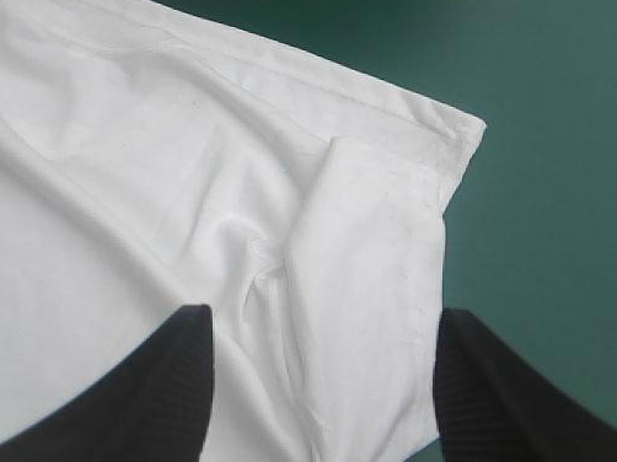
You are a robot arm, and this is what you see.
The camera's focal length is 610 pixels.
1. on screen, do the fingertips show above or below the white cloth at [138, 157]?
below
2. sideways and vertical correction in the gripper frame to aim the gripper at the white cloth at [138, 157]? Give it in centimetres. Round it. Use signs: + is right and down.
[-12, 5]
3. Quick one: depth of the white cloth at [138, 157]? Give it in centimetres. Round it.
39
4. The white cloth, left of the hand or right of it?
left
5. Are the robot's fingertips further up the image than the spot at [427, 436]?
yes
